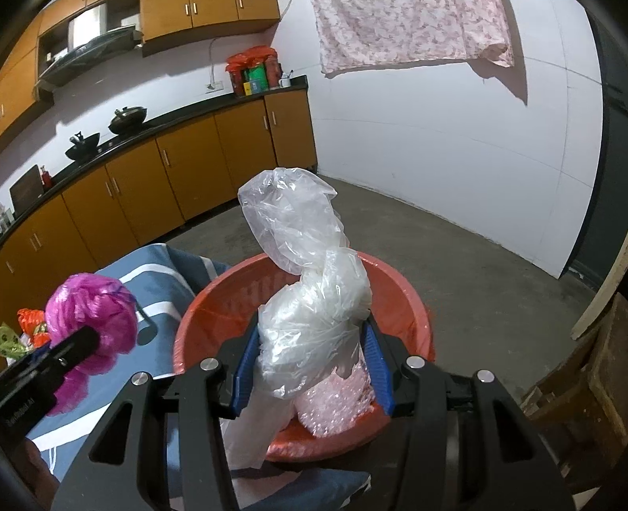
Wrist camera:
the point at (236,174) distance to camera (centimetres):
159.3
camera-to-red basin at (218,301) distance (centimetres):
30.3
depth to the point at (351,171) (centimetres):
166.5
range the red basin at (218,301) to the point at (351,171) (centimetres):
156.4
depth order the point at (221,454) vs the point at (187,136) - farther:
point at (187,136)
